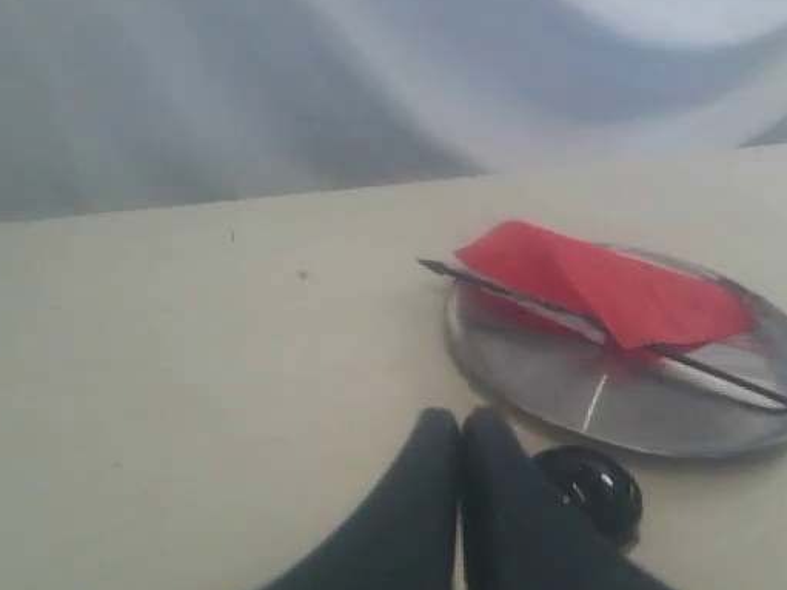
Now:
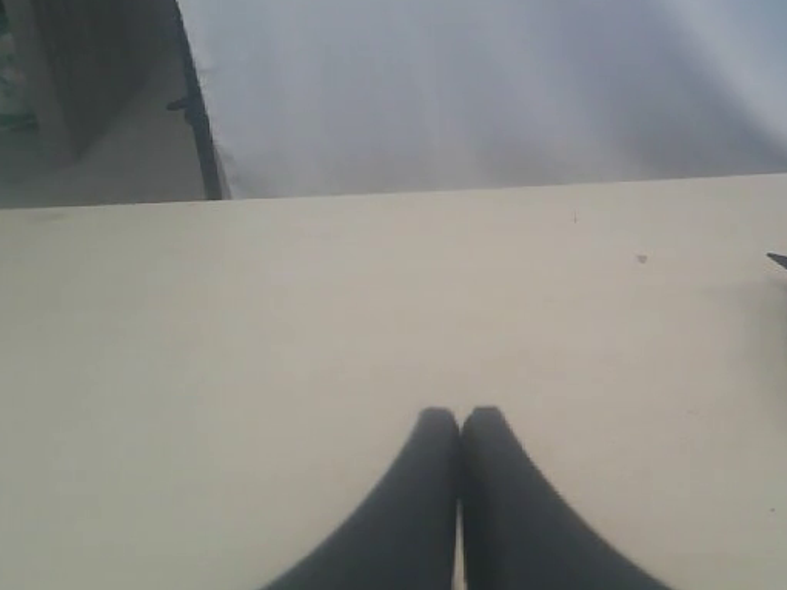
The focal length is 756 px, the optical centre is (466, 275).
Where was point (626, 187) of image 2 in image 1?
[286, 200]
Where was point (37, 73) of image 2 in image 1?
out of view
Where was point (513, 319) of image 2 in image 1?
[160, 356]
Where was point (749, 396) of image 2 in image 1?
[404, 401]
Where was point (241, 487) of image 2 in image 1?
out of view
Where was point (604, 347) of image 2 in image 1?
[262, 373]
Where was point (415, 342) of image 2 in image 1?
[36, 399]
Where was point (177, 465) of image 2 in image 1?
out of view
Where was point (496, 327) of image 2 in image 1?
[140, 367]
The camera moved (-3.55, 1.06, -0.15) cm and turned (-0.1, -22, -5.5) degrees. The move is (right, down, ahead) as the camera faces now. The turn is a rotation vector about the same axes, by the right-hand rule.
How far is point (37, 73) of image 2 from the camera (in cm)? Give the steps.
In image 1: out of view, so can't triangulate
Depth: about 248.6 cm
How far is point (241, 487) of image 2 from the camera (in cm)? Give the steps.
In image 1: out of view, so can't triangulate
Depth: about 38.8 cm
